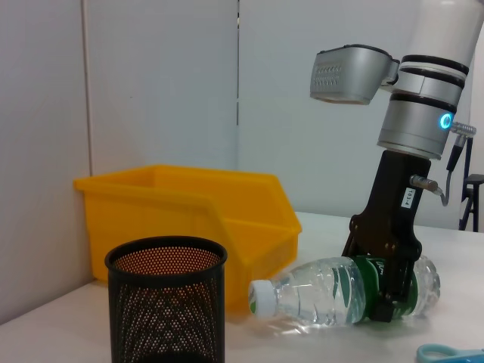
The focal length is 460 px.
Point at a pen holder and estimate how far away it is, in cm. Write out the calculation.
Position in the image: (165, 280)
Endpoints: (109, 299), (223, 299)
Span in the image = 223 - 109 = 114 px
Actual span ~ 7.5 cm
Distance = focal length * actual span / span in the image = 460 * 7.5 / 114 = 30.3 cm
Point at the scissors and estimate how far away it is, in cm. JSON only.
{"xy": [437, 352], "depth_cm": 38.3}
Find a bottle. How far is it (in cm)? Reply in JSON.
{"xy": [327, 291], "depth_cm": 41.9}
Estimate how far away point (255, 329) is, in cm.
42.8
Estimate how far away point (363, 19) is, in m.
0.784
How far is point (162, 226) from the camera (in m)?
0.471
